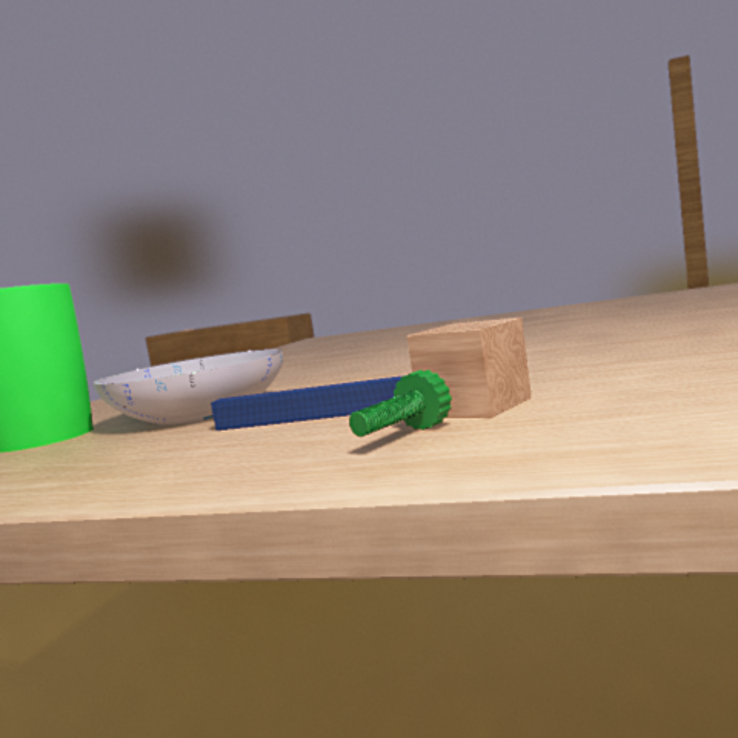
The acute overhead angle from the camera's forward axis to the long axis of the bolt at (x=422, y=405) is 41°.
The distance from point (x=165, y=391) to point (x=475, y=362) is 0.206 m.
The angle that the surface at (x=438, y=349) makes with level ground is 90°.
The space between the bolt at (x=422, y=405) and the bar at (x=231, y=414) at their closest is 0.042 m.
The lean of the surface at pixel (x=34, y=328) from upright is 1°.
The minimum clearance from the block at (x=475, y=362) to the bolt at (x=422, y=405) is 0.014 m.
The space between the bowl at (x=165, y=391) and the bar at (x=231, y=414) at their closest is 0.012 m.
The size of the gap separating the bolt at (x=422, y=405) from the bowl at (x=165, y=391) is 0.141 m.
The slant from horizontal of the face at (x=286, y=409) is 90°.
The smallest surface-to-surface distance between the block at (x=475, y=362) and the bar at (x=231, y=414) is 0.009 m.
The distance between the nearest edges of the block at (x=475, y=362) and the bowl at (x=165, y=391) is 0.135 m.
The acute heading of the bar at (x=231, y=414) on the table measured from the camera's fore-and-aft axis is 78°.
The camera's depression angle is 7°.
